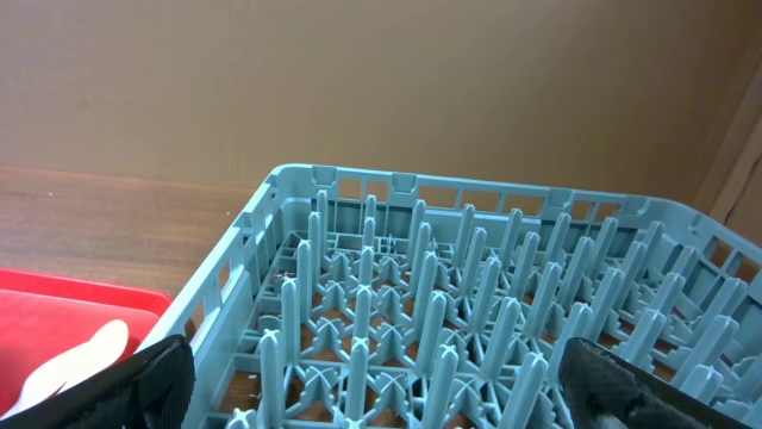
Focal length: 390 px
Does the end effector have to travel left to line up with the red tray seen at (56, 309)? Yes
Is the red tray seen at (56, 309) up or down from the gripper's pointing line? Down
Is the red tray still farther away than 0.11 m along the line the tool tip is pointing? Yes
